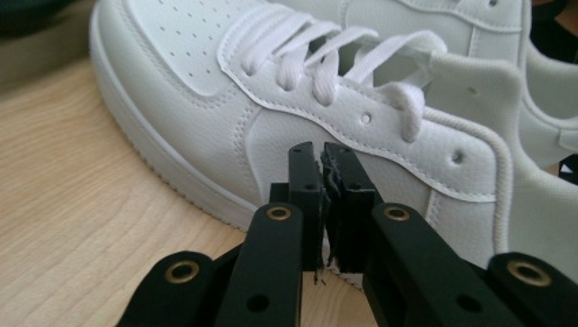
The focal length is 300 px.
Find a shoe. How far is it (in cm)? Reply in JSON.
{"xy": [221, 94], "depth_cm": 12.2}
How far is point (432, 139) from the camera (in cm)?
10.6
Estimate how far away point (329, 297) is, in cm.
15.8
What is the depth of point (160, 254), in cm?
13.8
